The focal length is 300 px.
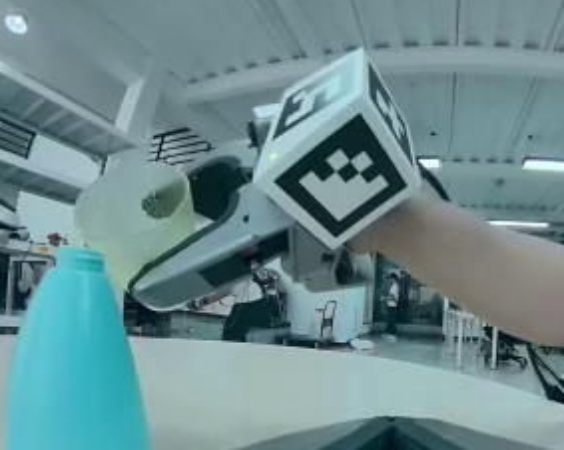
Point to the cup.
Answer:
(134, 212)

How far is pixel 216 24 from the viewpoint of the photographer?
2379mm

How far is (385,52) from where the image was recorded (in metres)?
2.236

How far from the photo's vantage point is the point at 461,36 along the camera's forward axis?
1.862 m

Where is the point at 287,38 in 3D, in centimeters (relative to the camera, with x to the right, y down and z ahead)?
(-2.8, -153.4, 240.4)

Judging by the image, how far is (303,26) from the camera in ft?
7.340

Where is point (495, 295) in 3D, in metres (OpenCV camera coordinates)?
(0.151, 0.049, 0.175)

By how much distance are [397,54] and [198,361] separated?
253.8 cm

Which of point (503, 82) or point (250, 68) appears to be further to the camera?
point (250, 68)

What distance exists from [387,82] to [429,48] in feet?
1.889

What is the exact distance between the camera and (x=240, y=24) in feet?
7.683

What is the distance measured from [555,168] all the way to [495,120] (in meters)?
0.842

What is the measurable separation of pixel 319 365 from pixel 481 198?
4932 millimetres

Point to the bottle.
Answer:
[74,387]

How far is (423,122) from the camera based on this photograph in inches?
119.17

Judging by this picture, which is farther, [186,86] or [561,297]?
[186,86]

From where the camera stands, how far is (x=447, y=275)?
7.40 inches

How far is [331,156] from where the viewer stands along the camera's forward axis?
132 mm

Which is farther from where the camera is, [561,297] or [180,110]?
[180,110]
